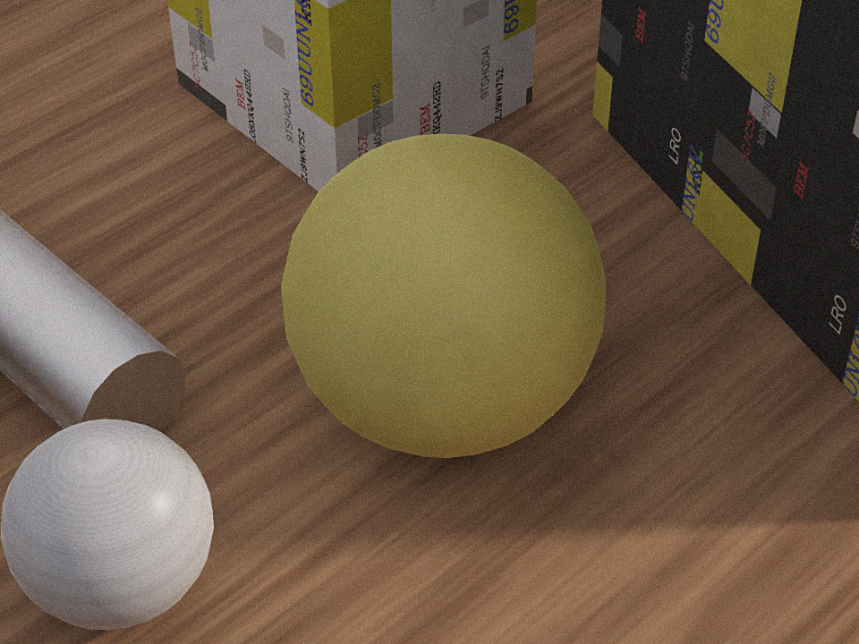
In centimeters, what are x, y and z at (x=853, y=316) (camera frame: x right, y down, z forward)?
(9.1, -0.1, 35.7)

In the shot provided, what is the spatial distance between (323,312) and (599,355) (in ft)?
0.274

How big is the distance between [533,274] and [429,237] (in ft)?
0.069

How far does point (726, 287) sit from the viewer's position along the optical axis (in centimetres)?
39.3

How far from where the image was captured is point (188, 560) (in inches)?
12.09

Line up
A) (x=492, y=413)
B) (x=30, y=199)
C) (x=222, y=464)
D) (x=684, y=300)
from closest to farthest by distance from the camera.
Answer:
(x=492, y=413)
(x=222, y=464)
(x=684, y=300)
(x=30, y=199)

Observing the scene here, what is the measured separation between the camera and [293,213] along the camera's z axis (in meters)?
0.413

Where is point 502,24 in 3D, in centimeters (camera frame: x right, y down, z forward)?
(1.8, -7.5, 41.9)

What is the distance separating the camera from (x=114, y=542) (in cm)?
29.7

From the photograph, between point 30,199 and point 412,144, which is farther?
point 30,199

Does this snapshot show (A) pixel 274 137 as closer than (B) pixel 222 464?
No

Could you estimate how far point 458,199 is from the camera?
314 millimetres

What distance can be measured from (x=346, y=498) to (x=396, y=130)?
0.354 feet

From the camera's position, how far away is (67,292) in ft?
1.162

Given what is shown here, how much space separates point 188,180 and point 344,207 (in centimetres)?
11.2

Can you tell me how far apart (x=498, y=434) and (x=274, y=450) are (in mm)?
56

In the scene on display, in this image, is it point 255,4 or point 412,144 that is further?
point 255,4

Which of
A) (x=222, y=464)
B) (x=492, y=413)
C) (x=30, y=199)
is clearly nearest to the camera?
(x=492, y=413)

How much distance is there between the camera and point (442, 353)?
0.311 m

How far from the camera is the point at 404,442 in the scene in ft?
1.076

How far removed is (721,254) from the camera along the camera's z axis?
402 millimetres

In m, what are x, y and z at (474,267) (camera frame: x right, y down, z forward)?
(0.008, -0.010, 0.310)

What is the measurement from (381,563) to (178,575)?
46 mm
